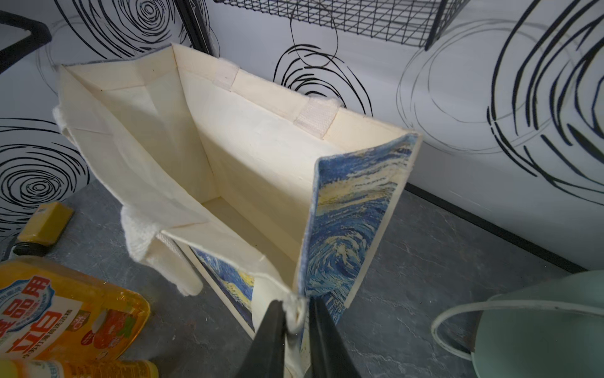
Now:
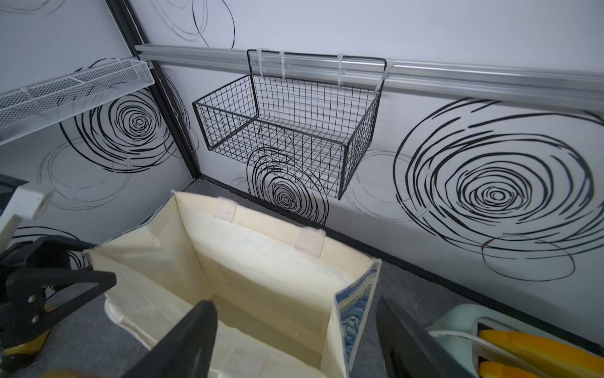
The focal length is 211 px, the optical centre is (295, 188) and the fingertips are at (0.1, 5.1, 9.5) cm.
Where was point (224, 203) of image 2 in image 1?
[224, 65]
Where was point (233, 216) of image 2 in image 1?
[232, 82]
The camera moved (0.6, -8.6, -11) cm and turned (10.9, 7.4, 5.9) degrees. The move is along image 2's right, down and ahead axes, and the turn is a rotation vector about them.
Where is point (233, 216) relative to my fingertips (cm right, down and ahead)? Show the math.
In image 1: (232, 82)
Lens distortion: small, but non-square pixels can throw off triangulation
Depth ≈ 33.2 cm
Right of the camera ≈ -9.7 cm
Down from the camera ≈ 4.1 cm
Offset = (right, down, depth) - fingertips = (-9.7, 4.1, 33.2) - (0.1, 5.1, 9.5) = (-9.8, -1.0, 23.7) cm
Between the fingers? no
